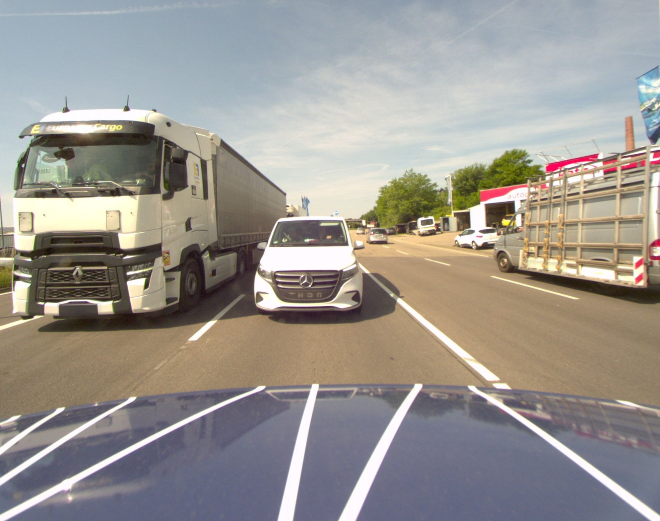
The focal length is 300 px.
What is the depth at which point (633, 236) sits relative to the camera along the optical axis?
6.22 meters

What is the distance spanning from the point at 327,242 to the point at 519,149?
46.5 meters

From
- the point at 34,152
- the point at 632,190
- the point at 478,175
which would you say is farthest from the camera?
the point at 478,175

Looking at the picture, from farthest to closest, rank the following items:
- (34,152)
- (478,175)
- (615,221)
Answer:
(478,175) > (615,221) > (34,152)

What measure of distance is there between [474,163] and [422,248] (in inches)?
1295

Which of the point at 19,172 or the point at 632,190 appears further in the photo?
the point at 632,190

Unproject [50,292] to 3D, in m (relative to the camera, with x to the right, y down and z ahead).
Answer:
(-4.35, 0.49, 4.57)

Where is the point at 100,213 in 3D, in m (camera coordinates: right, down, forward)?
(-3.53, -0.72, 4.44)

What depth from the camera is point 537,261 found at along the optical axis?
8.84m

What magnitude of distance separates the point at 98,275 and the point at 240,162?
571cm

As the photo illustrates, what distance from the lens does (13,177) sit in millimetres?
4605

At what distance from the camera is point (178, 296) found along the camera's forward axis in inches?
217

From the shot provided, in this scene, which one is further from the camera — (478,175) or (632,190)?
(478,175)

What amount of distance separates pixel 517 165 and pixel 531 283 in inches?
1611

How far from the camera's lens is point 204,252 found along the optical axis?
21.9 feet

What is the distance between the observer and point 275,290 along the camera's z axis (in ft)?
16.1

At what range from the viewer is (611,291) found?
6.45 metres

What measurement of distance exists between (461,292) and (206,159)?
276 inches

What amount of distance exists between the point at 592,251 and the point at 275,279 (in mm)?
6955

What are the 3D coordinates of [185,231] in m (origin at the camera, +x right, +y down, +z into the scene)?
(-2.77, -0.54, 5.63)

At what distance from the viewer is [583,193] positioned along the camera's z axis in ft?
23.5

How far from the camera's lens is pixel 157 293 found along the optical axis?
4809 mm
